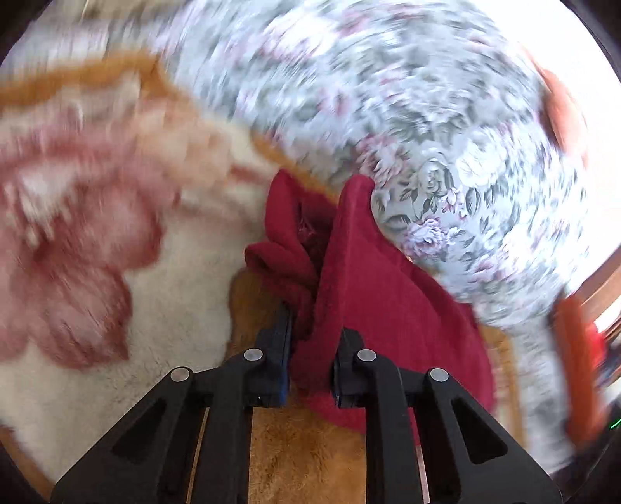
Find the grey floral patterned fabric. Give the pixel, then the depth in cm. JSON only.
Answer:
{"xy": [388, 97], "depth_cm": 30.6}

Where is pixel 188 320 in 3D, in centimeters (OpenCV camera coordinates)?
(-6.8, 3.8, 12.2)

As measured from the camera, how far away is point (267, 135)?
33.2cm

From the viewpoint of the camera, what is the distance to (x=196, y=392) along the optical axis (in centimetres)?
6.0

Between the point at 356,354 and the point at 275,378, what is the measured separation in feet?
0.088

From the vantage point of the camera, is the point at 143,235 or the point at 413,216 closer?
the point at 143,235

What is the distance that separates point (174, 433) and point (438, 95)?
486mm

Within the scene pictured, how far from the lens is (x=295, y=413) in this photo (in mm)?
123

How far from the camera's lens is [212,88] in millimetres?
298

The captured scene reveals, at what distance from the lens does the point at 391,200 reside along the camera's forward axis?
0.358 metres

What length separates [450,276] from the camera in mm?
405

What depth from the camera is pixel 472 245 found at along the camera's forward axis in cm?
37.8

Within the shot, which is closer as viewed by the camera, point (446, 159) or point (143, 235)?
point (143, 235)

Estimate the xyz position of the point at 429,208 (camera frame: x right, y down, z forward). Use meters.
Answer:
(0.204, -0.076, 0.358)

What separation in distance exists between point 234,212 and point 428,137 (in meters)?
0.328

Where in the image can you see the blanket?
(78, 217)

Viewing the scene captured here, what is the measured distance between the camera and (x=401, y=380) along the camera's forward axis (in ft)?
0.211

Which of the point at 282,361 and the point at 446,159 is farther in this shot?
the point at 446,159

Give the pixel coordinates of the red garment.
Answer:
(373, 279)

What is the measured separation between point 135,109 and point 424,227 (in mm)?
462
